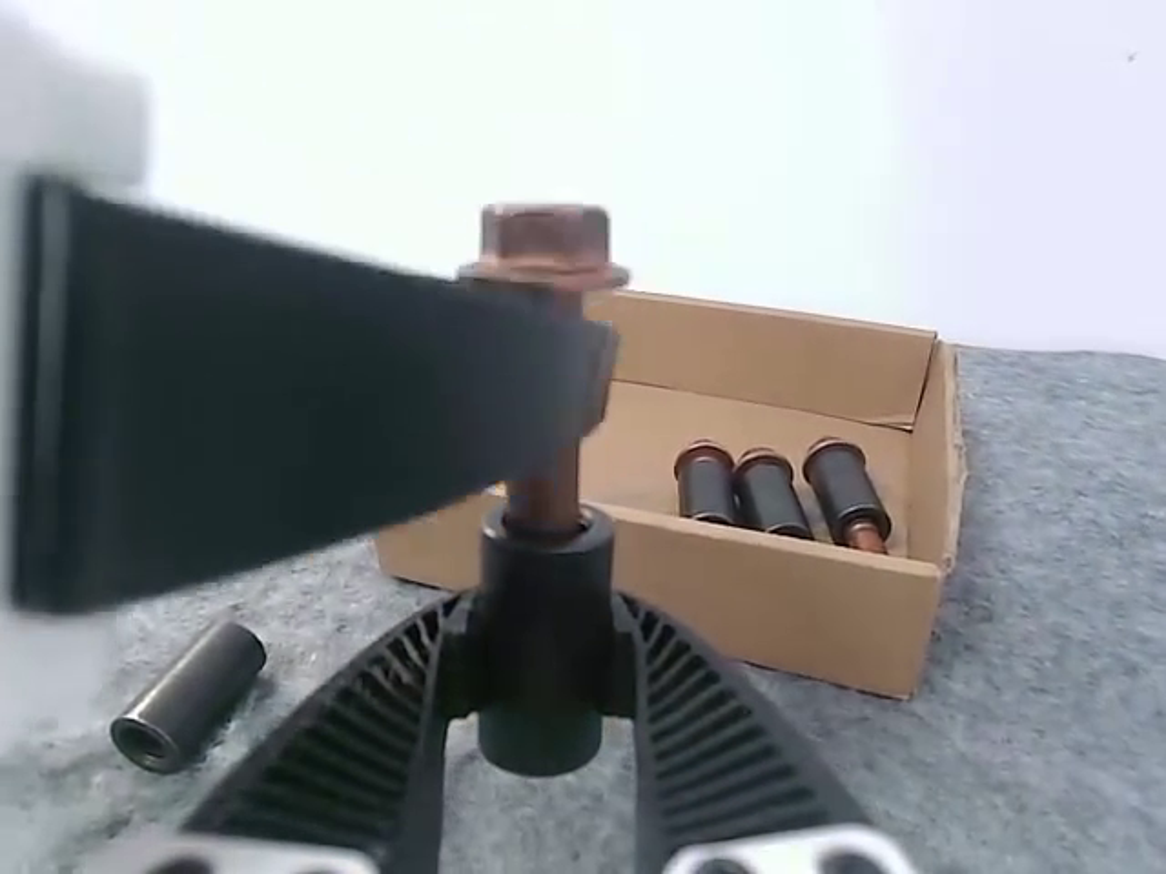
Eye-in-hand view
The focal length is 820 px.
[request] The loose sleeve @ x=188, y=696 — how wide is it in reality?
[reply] 1.9cm.
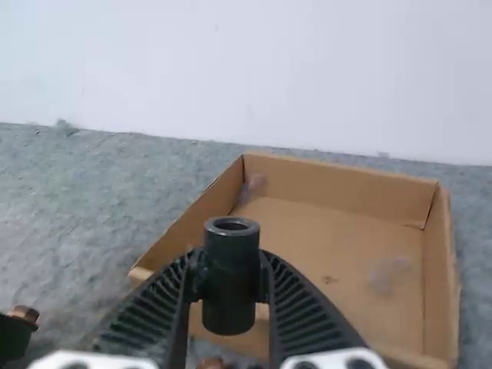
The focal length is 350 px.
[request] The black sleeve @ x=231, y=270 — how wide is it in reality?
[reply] 1.9cm.
